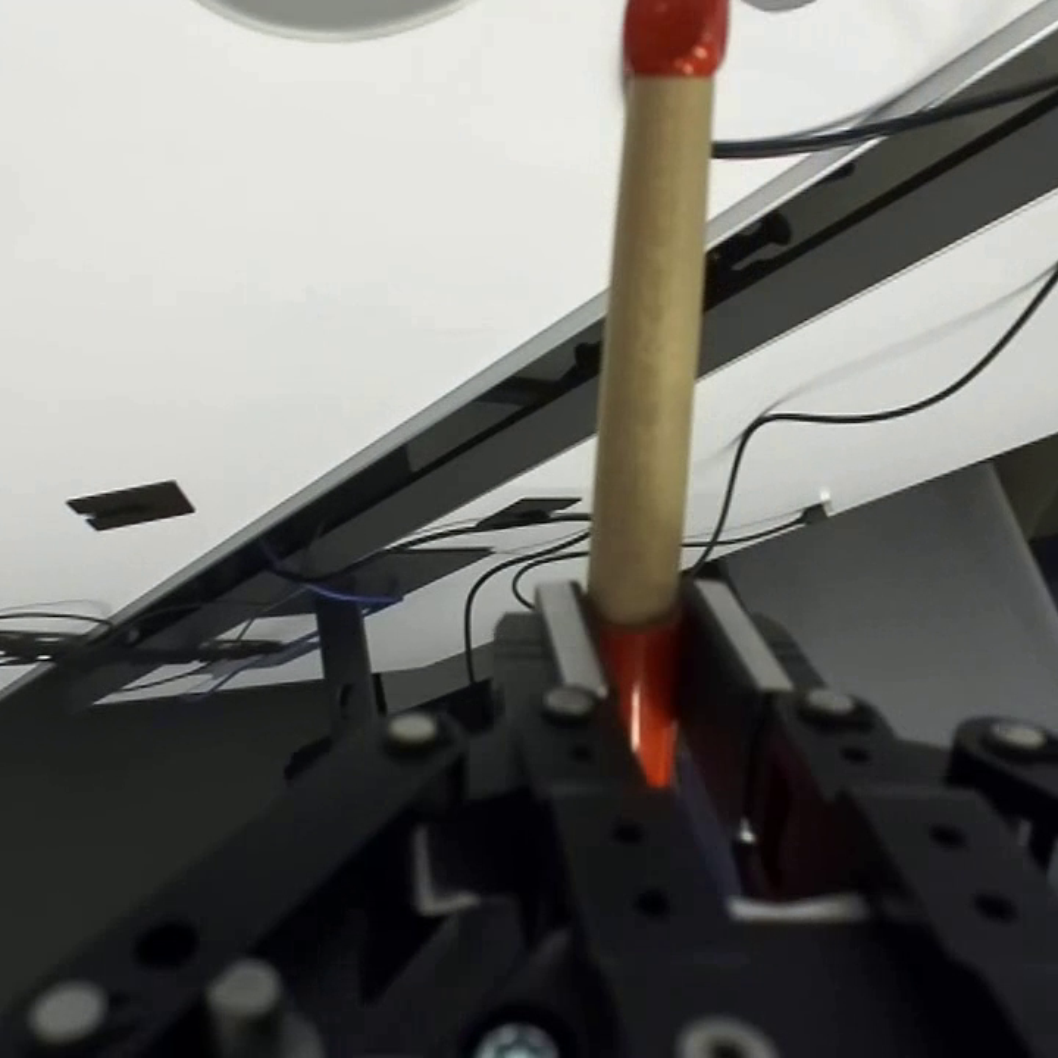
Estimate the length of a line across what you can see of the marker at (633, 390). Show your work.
Physical size ≈ 1.4 cm
Endpoints: (599, 388), (693, 394)
Apparent size = √((693 − 599)² + (394 − 388)²) = 94 px
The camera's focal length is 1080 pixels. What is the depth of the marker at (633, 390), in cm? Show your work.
Depth = focal length × physical size ÷ apparent size = 1080 × 1.4 ÷ 94 = 16.1 cm
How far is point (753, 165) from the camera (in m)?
0.502
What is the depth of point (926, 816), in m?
0.099
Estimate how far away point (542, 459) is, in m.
0.874
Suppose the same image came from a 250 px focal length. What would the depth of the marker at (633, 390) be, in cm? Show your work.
Depth = focal length × physical size ÷ apparent size = 250 × 1.4 ÷ 94 = 3.7 cm
